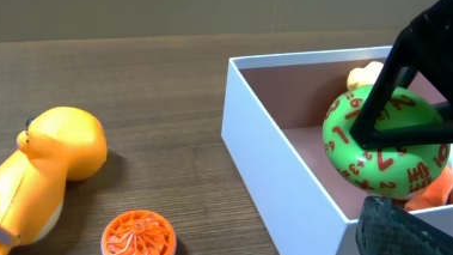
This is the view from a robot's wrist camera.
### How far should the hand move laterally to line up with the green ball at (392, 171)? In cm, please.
13.3 centimeters right to line up with the green ball at (392, 171).

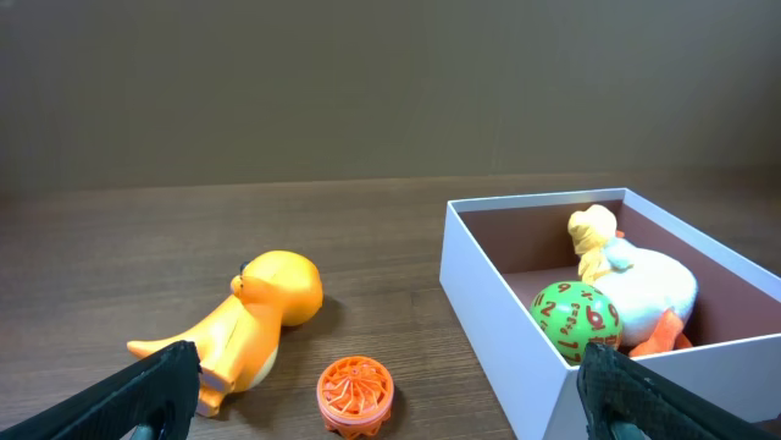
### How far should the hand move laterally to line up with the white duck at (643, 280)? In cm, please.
19.6 centimeters right to line up with the white duck at (643, 280).

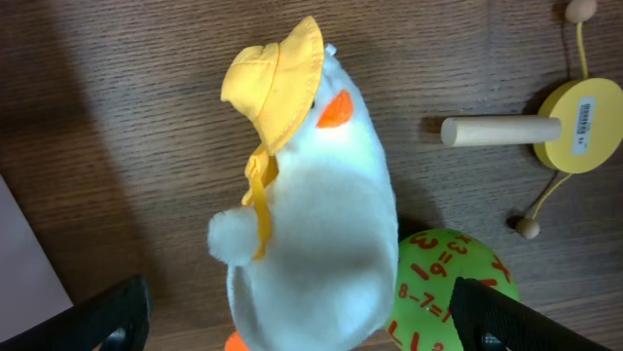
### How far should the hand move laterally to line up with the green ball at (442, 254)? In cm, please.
5.8 centimeters right to line up with the green ball at (442, 254).

